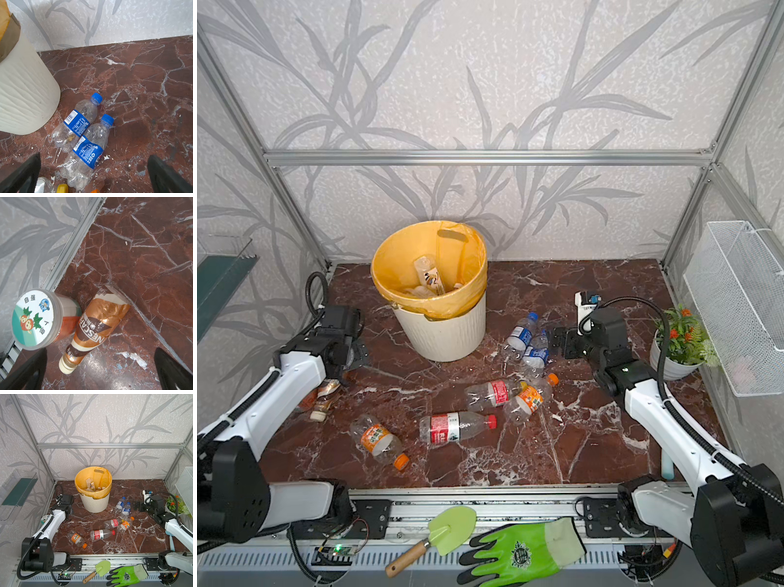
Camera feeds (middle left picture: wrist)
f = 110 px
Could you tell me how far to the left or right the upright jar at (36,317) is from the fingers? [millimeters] My estimate is 90 mm left.
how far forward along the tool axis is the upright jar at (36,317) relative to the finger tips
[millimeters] 64 mm more.
